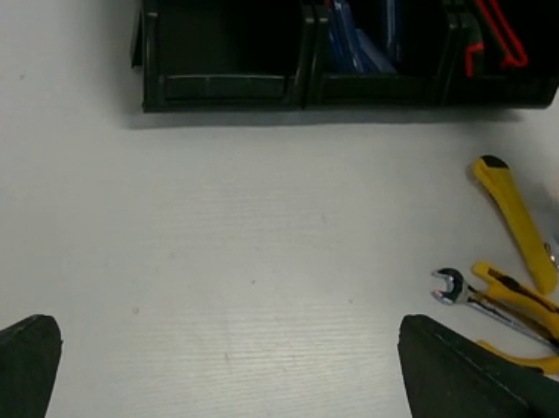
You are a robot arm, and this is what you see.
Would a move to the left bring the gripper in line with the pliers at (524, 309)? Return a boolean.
False
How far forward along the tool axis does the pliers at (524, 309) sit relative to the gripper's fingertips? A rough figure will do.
18 centimetres.
